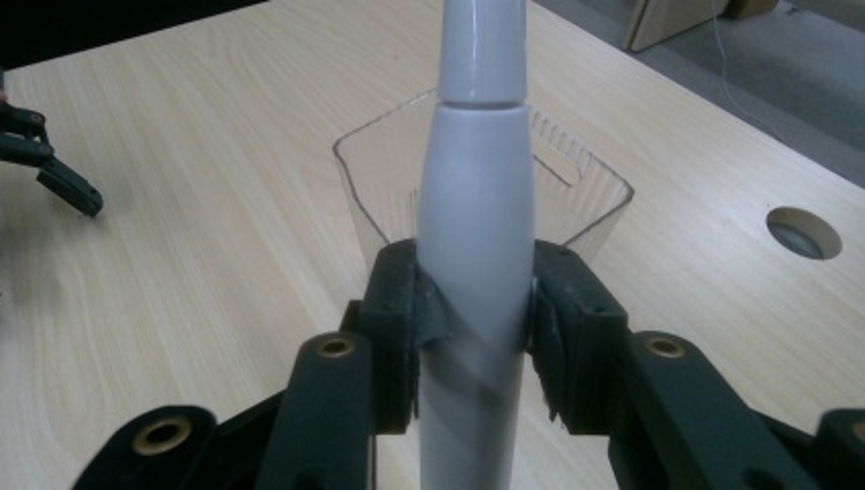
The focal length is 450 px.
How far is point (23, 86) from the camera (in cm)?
41.8
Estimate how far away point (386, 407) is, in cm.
7.5
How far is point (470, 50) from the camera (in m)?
0.078
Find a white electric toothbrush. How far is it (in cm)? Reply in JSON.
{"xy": [476, 215], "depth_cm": 8.3}
